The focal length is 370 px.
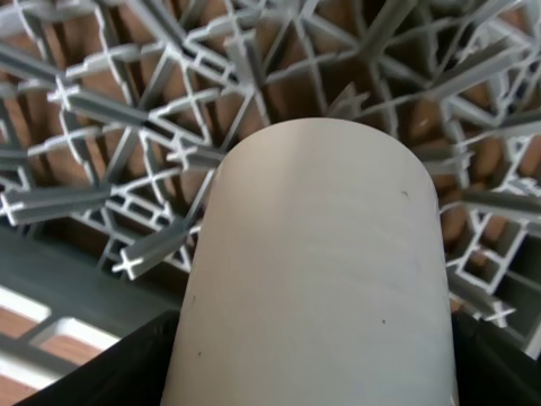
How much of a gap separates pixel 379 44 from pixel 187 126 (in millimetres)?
132

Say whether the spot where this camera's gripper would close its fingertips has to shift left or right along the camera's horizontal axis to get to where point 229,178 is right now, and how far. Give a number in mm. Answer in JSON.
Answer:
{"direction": "left", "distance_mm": 20}

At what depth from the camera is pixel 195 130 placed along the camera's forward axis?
0.238m

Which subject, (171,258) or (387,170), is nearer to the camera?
(387,170)

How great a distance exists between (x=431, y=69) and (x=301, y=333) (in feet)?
0.713

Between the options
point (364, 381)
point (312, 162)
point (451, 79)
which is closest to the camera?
point (364, 381)

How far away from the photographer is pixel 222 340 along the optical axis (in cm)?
7.0

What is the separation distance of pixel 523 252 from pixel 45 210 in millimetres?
291

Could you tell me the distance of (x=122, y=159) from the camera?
0.239 metres

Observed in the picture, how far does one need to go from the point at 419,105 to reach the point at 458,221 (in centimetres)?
8.4

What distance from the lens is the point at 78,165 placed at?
24.5 cm

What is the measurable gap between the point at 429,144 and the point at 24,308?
9.76 inches

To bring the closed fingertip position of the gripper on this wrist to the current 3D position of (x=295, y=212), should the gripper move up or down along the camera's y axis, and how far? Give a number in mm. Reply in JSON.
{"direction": "up", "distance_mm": 32}

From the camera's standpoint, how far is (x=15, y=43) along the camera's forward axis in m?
0.240

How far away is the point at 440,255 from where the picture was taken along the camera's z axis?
0.088 meters

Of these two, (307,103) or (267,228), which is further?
(307,103)

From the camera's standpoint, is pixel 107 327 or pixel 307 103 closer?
pixel 107 327

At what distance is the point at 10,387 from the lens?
0.263 meters

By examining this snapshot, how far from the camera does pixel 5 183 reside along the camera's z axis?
0.240 metres

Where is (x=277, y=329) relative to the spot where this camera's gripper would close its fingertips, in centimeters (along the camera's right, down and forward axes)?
(-0.8, -1.1, -2.8)

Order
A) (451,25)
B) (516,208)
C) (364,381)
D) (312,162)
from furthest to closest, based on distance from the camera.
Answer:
(451,25) > (516,208) > (312,162) > (364,381)

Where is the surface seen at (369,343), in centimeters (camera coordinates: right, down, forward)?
(1.8, 2.6, 6.5)

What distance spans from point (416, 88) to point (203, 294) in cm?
20.7

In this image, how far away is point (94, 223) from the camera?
0.787 feet

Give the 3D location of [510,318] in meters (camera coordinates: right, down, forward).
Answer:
(0.151, 0.073, 0.215)

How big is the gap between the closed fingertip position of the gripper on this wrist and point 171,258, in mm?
164

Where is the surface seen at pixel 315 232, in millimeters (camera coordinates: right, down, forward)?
(9, 6, 76)
